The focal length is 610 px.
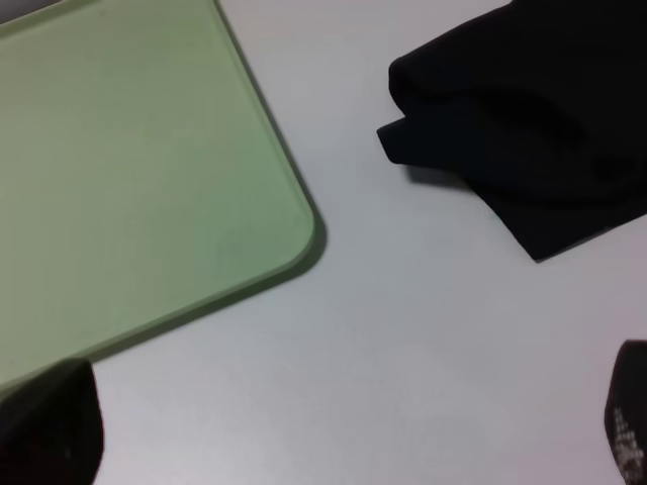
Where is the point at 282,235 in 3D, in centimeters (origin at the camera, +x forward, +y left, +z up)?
(41.3, 2.7, 0.2)

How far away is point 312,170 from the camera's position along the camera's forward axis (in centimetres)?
44.4

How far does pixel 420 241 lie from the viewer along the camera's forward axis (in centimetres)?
40.1

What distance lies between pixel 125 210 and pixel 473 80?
0.854 ft

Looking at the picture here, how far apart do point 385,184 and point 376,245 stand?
1.93 inches

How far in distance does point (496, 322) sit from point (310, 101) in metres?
0.223

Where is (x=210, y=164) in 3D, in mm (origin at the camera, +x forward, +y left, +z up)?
(455, 82, 55)

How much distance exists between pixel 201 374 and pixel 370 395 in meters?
0.104

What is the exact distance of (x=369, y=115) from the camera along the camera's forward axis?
1.517 ft

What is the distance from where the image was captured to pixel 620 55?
0.412 m

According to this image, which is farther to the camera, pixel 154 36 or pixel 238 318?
pixel 154 36

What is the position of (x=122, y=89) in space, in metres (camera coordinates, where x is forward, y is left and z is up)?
(0.509, 0.164, 0.123)

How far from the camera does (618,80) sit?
1.330 feet

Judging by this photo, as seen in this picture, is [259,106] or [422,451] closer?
[422,451]

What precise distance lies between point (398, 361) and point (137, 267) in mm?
187

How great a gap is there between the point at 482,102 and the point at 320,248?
0.146 metres

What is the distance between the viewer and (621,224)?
377mm

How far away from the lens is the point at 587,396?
336 mm

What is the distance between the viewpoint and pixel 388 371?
1.180 feet

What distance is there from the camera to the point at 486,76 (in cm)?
41.8
